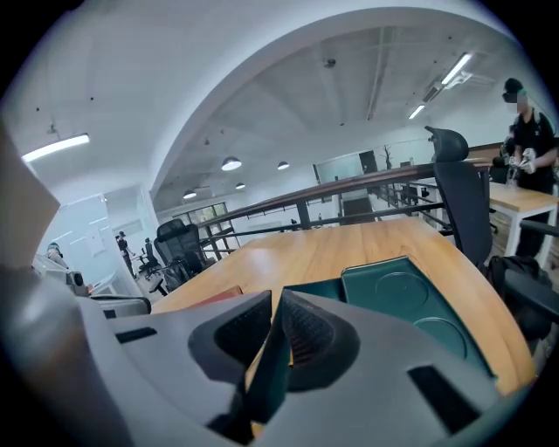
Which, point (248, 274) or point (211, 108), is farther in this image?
point (211, 108)

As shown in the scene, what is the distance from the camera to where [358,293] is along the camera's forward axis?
0.17m

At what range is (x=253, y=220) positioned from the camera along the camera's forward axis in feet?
23.09

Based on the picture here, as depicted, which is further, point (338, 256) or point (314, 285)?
point (338, 256)

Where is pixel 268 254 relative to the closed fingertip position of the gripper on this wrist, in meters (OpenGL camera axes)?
(-0.035, -0.081, -0.487)

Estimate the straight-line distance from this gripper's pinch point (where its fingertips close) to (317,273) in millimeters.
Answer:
295

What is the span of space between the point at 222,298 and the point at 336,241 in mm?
455

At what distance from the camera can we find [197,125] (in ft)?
3.87

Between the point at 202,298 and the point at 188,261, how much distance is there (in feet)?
3.58

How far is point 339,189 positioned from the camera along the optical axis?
711 mm

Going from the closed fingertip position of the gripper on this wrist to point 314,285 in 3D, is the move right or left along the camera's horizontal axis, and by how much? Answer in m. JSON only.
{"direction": "right", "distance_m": 0.081}

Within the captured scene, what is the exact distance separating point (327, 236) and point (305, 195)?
32.8 cm

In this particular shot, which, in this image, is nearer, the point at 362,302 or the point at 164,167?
the point at 362,302

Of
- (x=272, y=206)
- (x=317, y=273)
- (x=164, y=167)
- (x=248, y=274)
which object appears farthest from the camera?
(x=164, y=167)

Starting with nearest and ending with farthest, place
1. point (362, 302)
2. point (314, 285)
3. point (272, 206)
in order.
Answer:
point (362, 302), point (314, 285), point (272, 206)

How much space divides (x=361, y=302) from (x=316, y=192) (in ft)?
2.30

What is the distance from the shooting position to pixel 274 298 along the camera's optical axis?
1.033 feet

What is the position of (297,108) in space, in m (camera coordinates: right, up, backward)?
(0.557, 3.295, -2.992)

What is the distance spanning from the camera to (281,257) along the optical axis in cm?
53.4

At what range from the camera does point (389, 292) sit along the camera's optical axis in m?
0.14

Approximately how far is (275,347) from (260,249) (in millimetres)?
531

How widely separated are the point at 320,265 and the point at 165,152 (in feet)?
7.93

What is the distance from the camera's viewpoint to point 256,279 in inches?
16.59

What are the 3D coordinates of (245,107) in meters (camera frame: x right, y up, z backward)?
(-0.753, 2.790, -2.476)

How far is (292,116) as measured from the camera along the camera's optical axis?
10.826 ft

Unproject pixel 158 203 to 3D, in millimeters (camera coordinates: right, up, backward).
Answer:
(-4213, 759, -3706)

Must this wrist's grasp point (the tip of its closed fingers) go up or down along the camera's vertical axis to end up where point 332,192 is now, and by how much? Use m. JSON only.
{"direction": "up", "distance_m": 0.248}
